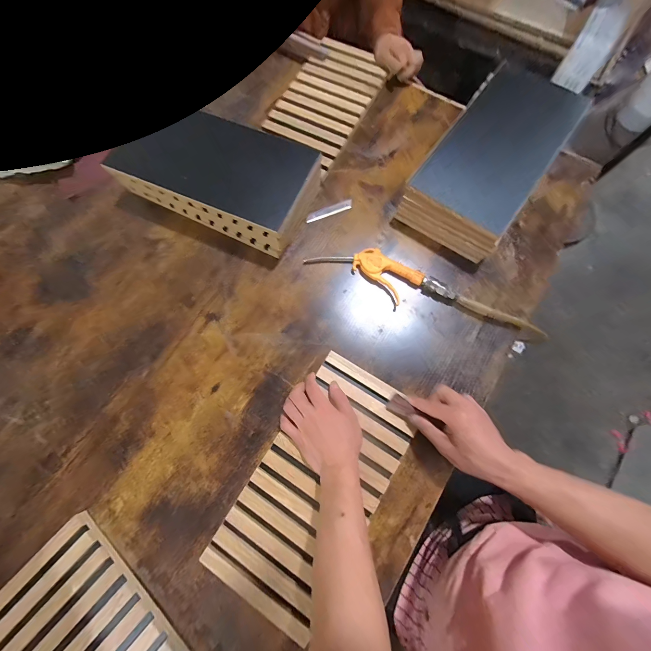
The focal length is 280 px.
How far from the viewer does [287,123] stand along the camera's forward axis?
0.60 metres

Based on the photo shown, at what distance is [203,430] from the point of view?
47.2cm

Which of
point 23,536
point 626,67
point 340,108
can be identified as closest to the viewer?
point 23,536

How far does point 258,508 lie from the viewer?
0.42 metres

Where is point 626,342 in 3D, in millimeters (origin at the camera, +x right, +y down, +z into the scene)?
(1554, 88, 1429)

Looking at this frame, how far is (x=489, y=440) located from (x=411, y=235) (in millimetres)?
388

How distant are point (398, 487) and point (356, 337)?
0.25 m

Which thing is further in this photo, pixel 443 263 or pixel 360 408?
pixel 443 263

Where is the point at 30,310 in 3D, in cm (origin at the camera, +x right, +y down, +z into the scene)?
(-56.6, -2.9, 53.1)

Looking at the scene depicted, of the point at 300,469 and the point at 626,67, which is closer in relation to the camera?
the point at 300,469

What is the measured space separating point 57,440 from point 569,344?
178.9cm

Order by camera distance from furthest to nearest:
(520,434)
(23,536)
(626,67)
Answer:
(626,67)
(520,434)
(23,536)

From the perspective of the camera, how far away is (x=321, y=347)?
0.50 meters

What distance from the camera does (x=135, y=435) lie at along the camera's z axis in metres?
0.47

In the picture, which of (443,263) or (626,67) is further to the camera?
(626,67)

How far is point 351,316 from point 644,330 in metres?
1.82

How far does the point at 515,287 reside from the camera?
1.716 ft

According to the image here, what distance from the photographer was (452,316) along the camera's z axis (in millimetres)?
506

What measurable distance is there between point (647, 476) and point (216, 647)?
1.67 metres

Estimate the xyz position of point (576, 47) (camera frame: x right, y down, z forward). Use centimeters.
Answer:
(88.4, -97.9, 97.5)

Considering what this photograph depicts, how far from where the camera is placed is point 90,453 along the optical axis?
0.47 meters

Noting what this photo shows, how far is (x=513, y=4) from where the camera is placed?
115.2 centimetres

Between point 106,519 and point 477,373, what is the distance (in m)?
0.66
